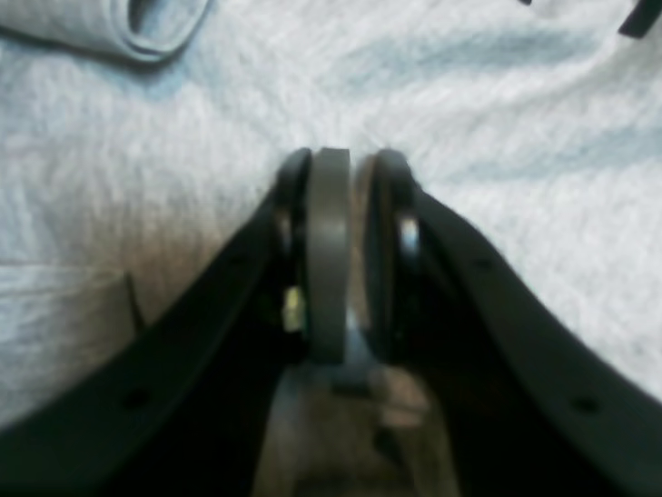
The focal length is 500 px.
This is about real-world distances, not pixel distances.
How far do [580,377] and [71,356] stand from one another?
99 mm

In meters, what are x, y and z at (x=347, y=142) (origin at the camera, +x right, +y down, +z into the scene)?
(0.004, -0.024, 0.113)

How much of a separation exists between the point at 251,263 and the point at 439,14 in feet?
0.230

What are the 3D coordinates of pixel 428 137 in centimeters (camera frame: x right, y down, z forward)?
(2.2, -2.5, 10.9)

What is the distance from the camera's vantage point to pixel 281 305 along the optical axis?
0.092 meters

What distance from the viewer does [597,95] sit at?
102 millimetres

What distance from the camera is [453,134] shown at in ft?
0.355

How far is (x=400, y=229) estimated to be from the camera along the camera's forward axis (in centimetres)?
8.9

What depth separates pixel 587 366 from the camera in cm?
6.1

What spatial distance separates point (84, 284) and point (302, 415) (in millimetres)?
53

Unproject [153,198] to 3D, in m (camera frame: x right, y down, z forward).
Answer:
(-0.037, -0.011, 0.107)

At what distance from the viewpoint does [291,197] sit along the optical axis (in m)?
0.095

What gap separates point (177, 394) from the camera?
0.193ft

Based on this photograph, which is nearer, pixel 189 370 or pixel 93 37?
pixel 189 370

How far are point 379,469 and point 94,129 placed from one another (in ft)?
0.306

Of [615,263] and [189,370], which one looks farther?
[615,263]

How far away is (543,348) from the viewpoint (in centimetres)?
6.4

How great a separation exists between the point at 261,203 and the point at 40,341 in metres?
0.056

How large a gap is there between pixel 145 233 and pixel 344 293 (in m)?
0.046

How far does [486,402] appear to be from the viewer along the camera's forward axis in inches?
2.78
